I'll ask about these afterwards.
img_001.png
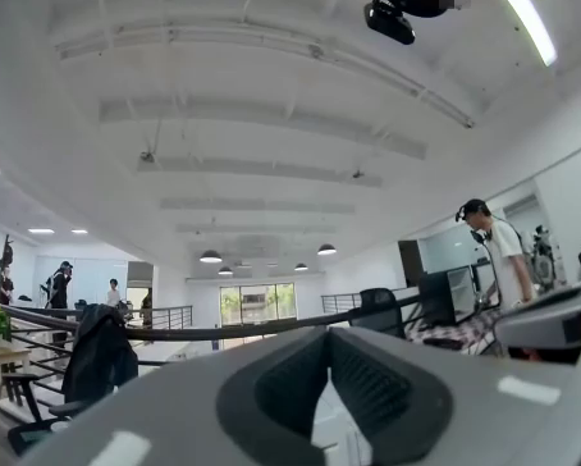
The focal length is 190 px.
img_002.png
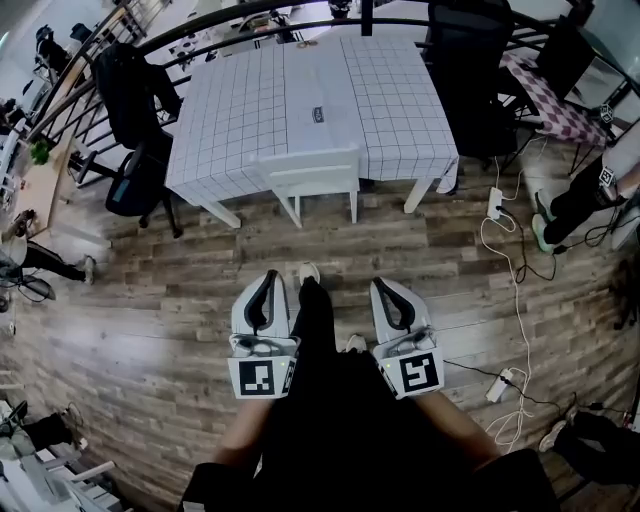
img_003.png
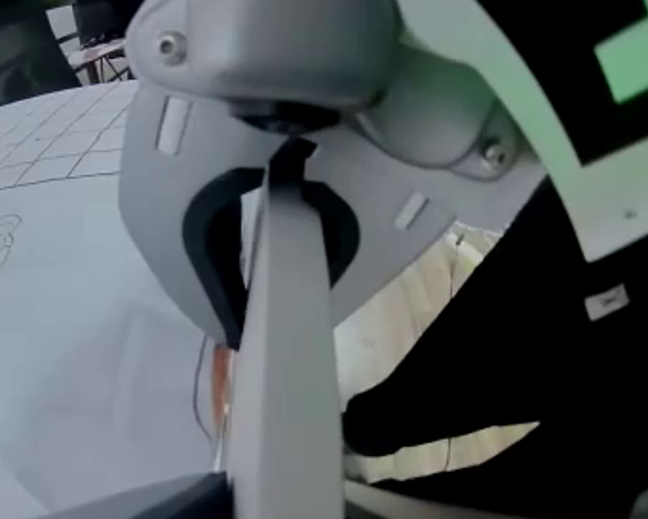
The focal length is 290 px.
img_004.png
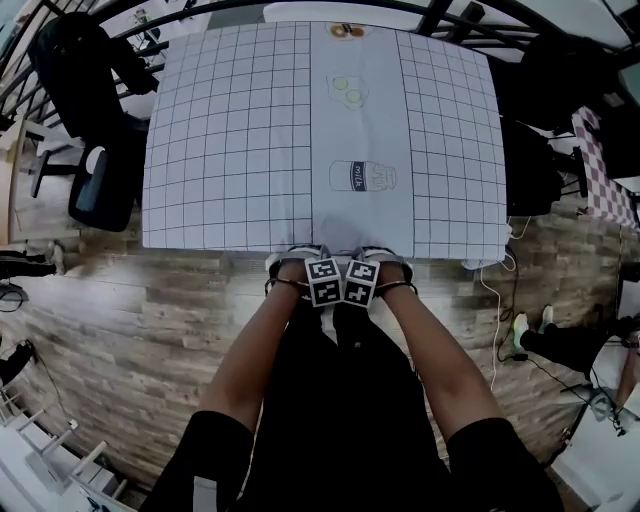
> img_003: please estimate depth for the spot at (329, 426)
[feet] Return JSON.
{"result_ft": 0.2}
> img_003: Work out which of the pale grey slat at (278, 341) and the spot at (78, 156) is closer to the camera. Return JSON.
{"result": "pale grey slat at (278, 341)"}
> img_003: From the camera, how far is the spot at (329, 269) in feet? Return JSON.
{"result_ft": 0.3}
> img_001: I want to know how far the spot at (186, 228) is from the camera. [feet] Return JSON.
{"result_ft": 16.8}
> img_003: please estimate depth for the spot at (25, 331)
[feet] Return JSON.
{"result_ft": 0.4}
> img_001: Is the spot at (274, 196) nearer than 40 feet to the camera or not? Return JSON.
{"result": true}
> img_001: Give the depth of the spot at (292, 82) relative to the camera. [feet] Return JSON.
{"result_ft": 6.8}
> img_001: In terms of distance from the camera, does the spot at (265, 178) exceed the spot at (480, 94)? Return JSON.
{"result": true}
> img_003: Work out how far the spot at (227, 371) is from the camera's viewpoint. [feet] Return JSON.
{"result_ft": 0.4}
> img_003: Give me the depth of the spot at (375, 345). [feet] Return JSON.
{"result_ft": 3.4}
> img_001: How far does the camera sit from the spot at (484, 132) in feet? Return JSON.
{"result_ft": 6.4}
